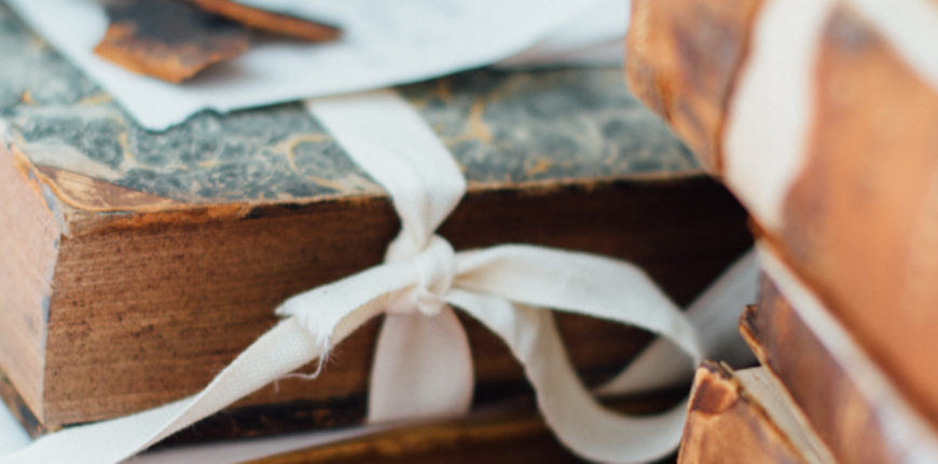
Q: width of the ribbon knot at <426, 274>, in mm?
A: 13 millimeters
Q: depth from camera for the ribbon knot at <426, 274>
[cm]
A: 25.9 centimeters
